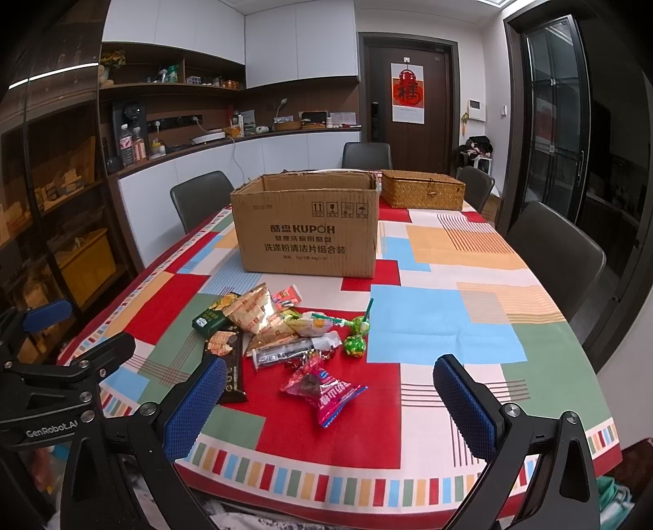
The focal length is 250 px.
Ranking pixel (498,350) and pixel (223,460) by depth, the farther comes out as pixel (498,350).
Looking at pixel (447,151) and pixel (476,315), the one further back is pixel (447,151).
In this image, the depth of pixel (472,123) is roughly 1.818 m.
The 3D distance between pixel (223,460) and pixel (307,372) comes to 0.129 m.
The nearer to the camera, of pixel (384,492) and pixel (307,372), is pixel (384,492).
